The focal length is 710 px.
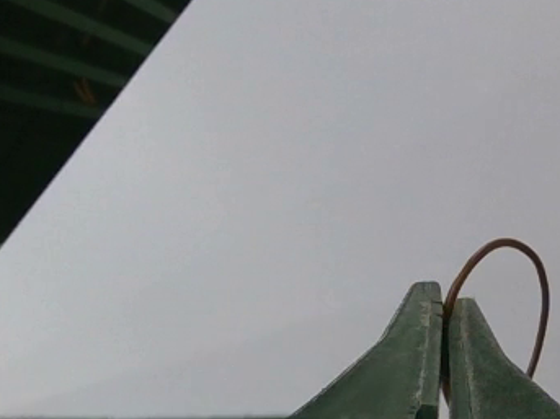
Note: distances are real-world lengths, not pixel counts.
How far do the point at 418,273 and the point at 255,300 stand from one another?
13.9cm

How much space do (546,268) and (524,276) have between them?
18 mm

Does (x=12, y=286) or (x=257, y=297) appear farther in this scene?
(x=12, y=286)

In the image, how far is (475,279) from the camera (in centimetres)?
54.8

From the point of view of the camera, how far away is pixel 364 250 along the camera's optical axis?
578mm

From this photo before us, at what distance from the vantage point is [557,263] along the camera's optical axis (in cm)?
52.8

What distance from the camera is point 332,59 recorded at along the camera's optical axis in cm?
58.2

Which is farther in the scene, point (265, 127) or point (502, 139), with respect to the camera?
point (265, 127)

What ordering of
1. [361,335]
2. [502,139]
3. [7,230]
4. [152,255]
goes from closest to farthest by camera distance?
1. [502,139]
2. [361,335]
3. [152,255]
4. [7,230]

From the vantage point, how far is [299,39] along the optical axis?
591mm

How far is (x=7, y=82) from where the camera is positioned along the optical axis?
219.1 cm

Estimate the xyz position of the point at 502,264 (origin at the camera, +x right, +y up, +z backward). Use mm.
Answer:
(175, -44, -541)

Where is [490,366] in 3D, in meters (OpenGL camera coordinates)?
(0.030, -0.022, -0.097)

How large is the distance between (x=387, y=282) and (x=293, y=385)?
0.119 metres

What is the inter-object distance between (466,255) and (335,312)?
0.118 meters

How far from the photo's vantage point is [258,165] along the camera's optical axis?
1.982ft

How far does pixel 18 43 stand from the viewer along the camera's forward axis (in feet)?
6.950

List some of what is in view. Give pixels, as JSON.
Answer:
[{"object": "thin dark wire", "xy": [544, 310]}]
